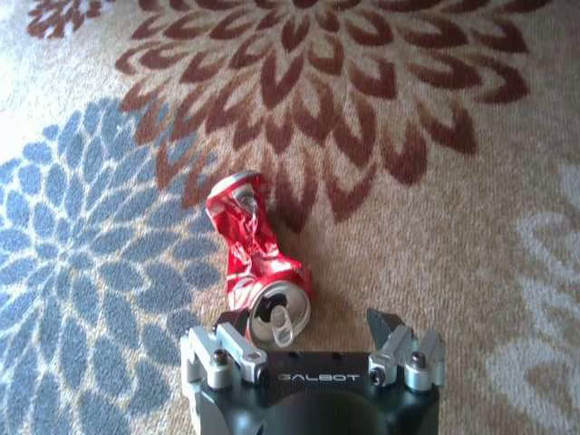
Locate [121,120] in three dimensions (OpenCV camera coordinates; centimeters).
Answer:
(-22.3, -10.0, 38.0)

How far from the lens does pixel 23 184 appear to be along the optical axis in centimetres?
37.1

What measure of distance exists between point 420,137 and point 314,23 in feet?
0.607

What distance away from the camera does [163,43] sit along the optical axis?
0.422 meters

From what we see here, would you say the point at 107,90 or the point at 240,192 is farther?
the point at 107,90

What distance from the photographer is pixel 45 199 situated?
0.354 m

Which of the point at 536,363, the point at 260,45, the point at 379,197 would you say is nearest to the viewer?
the point at 536,363

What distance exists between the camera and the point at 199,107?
14.17 inches

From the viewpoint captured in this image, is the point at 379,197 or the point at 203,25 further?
the point at 203,25

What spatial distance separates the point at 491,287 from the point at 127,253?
0.336 metres

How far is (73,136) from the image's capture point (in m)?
0.386

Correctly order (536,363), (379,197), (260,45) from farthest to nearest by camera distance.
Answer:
1. (260,45)
2. (379,197)
3. (536,363)

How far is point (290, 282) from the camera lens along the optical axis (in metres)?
0.218

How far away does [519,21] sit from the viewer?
1.042 feet

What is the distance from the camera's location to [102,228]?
32.1 cm

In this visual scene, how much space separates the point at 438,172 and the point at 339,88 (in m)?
0.128

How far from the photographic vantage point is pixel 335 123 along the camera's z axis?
0.312 metres

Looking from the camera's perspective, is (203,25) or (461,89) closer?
(461,89)

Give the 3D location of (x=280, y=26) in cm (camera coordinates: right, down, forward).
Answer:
(-1.8, -19.4, 38.7)

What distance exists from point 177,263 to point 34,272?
17.1cm

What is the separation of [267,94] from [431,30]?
197mm

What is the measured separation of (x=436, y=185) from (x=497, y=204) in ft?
0.165

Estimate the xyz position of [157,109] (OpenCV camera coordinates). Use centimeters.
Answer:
(-17.4, -10.9, 37.4)
